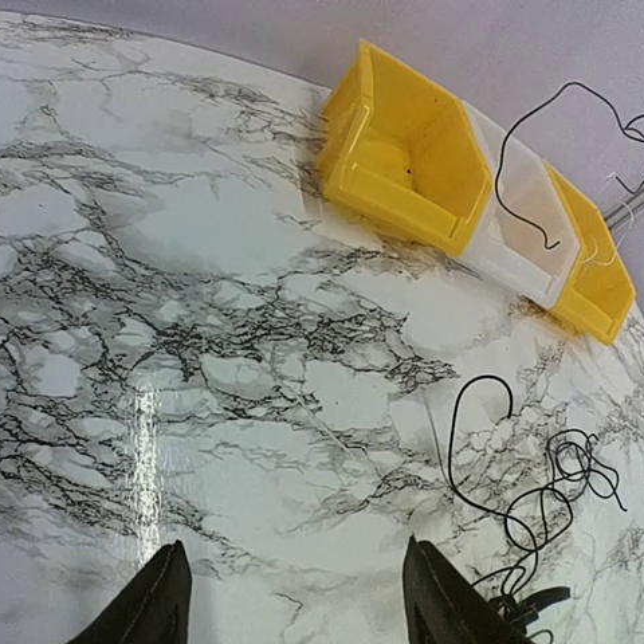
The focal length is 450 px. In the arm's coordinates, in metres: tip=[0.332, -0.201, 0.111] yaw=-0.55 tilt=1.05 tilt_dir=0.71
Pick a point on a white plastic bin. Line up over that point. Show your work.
White plastic bin: pixel (506, 251)
Where the gripper would land: (187, 567)
Gap right in the image ≈ 0.226 m
Gap up in the image ≈ 0.226 m
Image right, in the arm's axes = (cos(yaw), sin(yaw)) = (cos(-0.55), sin(-0.55)) = (0.853, -0.523)
Image up, in the arm's axes = (-sin(yaw), cos(yaw)) = (0.523, 0.853)
Move = gap right × image right + gap up × image up = 0.226 × (0.853, -0.523) + 0.226 × (0.523, 0.853) = (0.311, 0.075) m
Target = tip + move = (0.332, -0.201) + (0.311, 0.075) = (0.643, -0.126) m
Length of the move = √(0.311² + 0.075²) = 0.320 m
Already lined up (within 0.02 m)? 0.320 ≥ 0.02, so no
